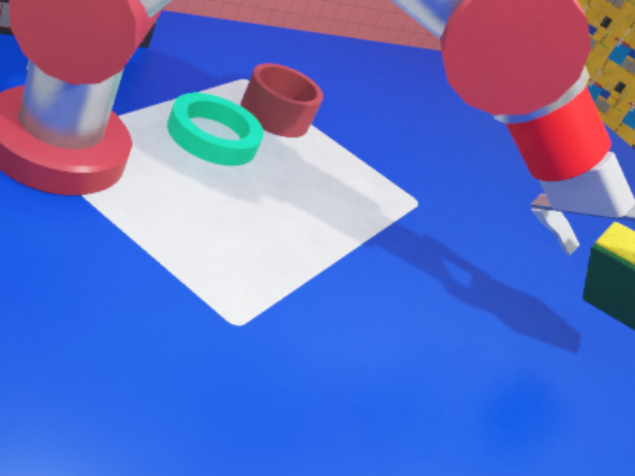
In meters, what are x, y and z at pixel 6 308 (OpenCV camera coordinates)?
(-0.242, 0.055, 0.616)

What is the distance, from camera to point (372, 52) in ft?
4.358

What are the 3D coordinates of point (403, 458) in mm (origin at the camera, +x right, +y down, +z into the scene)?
(68, 178, 672)

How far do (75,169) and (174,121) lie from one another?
0.605ft

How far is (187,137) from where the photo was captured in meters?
0.880

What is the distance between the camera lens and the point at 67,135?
735 millimetres

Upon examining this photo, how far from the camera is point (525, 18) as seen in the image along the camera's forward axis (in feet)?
2.070

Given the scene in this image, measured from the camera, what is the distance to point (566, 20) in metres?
0.630

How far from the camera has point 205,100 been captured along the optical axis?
3.086ft

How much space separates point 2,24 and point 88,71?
31.1 centimetres

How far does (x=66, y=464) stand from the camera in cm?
53.8

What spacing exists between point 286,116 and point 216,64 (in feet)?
0.529

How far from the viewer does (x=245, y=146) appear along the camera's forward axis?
89.8 cm

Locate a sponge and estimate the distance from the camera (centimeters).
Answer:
(624,277), 78.9 centimeters

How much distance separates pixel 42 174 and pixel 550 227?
0.493m
